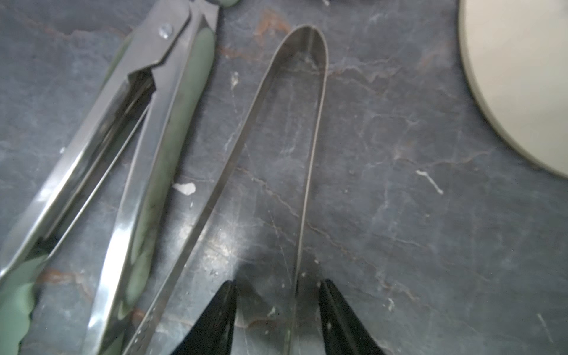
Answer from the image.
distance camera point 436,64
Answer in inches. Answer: 3.5 in.
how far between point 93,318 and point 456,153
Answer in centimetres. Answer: Straight line: 16.9 cm.
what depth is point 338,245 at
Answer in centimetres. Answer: The camera is 9.6 cm from point 338,245.
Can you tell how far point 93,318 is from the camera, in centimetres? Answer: It's 8.0 cm away.
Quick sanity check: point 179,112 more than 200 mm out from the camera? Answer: nope
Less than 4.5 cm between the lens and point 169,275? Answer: nope
